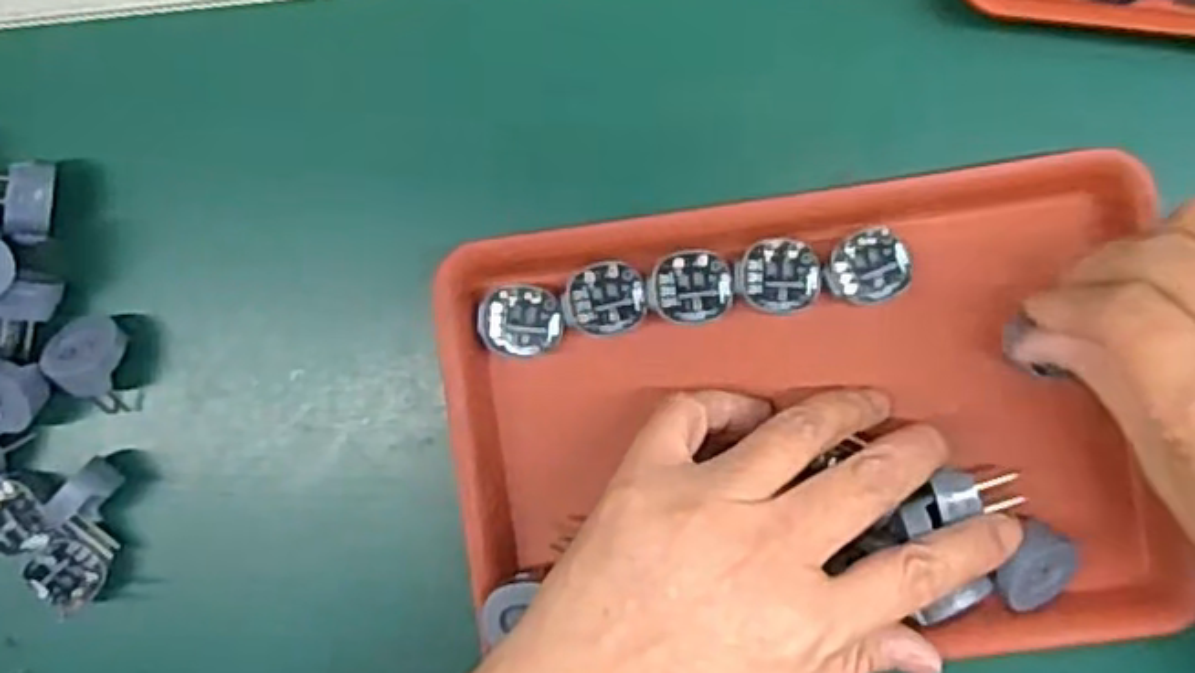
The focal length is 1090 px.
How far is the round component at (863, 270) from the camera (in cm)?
36.7
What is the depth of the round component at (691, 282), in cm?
36.8
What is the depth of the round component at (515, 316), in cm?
37.2
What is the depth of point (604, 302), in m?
0.369
